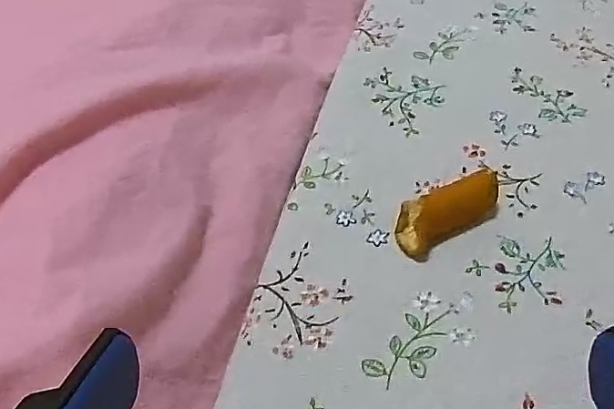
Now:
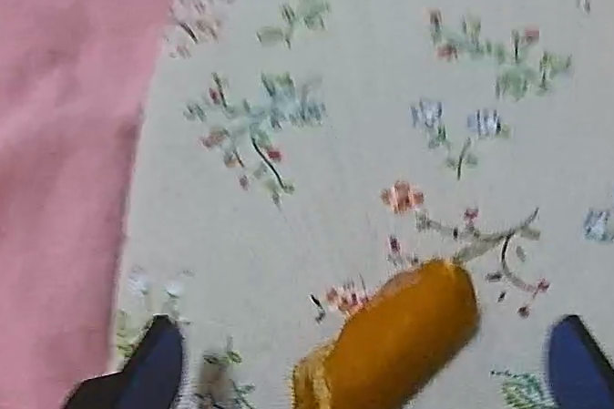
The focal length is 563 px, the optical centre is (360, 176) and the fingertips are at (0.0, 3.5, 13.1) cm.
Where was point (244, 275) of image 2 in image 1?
[382, 164]
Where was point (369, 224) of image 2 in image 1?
[454, 158]
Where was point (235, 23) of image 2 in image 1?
[400, 41]
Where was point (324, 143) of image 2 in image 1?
[439, 116]
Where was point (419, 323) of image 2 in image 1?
[469, 197]
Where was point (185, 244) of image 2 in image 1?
[352, 143]
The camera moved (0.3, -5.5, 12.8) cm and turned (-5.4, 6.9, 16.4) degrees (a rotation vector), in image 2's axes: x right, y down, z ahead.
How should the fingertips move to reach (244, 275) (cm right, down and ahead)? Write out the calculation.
In image 1: (382, 164)
Lens distortion: small
Without the rotation = (382, 164) rotated by (5.4, -6.9, -16.4) degrees = (303, 115)
Disparity in y = 115 - 275 = -160 px
Pixels from centre = 115 - 176 = -61 px
Depth = (focal length · move down - pixels from centre · move ahead) / disparity = (563 · (-5.5) - (-61) · 12.8) / (-160) = (-3096.5 - (-780.8)) / (-160) = -2315.7 / (-160) = 14.5 cm
Right of the camera = (x - centre x) · depth / focal length = (244 - 360) · 14.5 / 563 = -3.0 cm
Down from the camera = (y - centre y) · depth / focal length = (275 - 176) · 14.5 / 563 = 2.5 cm
From the fingertips = (right, down, depth) - fingertips = (-3.0, 2.5, 14.5) - (0.0, 3.5, 13.1) = (-3.0, -1.0, 1.4) cm
Between the fingers? no
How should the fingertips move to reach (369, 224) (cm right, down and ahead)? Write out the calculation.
In image 1: (454, 158)
Lens distortion: small
Without the rotation = (454, 158) rotated by (5.4, -6.9, -16.4) degrees = (370, 90)
Disparity in y = 90 - 224 = -134 px
Pixels from centre = 90 - 176 = -86 px
Depth = (focal length · move down - pixels from centre · move ahead) / disparity = (563 · (-5.5) - (-86) · 12.8) / (-134) = (-3096.5 - (-1100.8)) / (-134) = -1995.7 / (-134) = 14.9 cm
Right of the camera = (x - centre x) · depth / focal length = (369 - 360) · 14.9 / 563 = 0.2 cm
Down from the camera = (y - centre y) · depth / focal length = (224 - 176) · 14.9 / 563 = 1.3 cm
From the fingertips = (right, down, depth) - fingertips = (0.2, 1.3, 14.9) - (0.0, 3.5, 13.1) = (0.2, -2.2, 1.8) cm
Between the fingers? no
